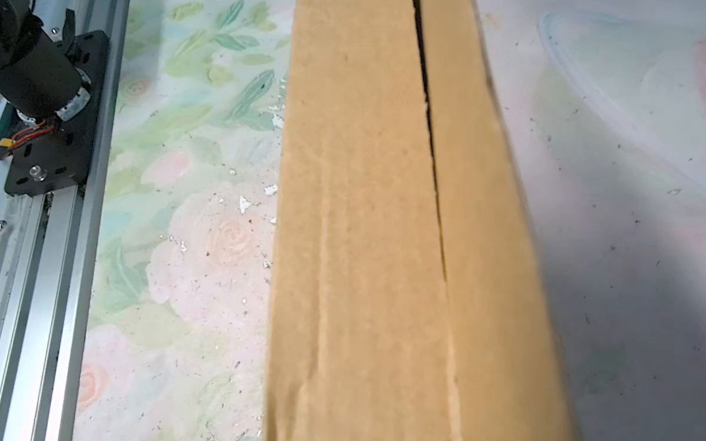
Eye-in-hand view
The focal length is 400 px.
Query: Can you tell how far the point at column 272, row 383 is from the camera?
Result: 7cm.
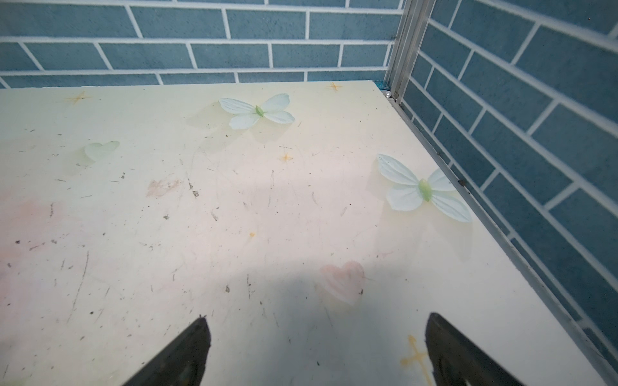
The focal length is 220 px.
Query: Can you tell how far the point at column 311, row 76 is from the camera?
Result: 41cm.
